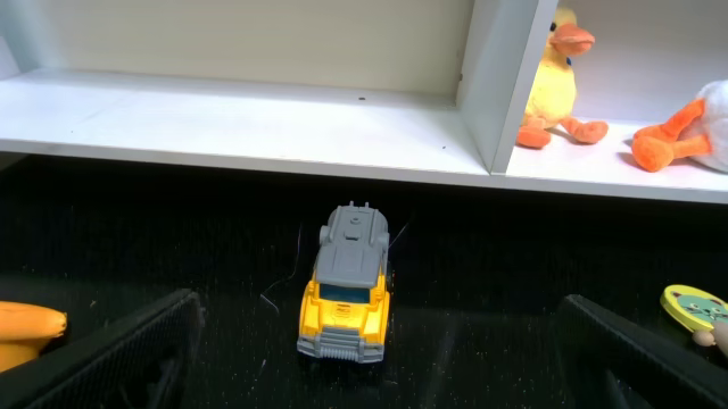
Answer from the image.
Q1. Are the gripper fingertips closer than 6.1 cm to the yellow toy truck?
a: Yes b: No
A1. b

